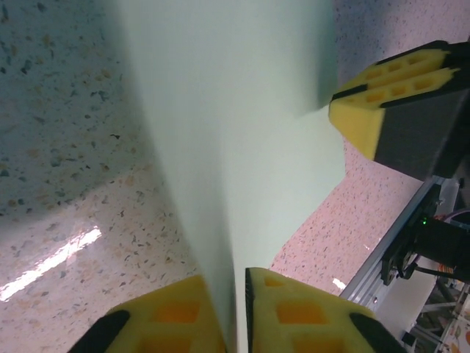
What's the move from fingertips to the paper @ column 232, row 76, per gripper axis?
0.4 cm to the left, 5.3 cm up and 7.5 cm forward to get there.

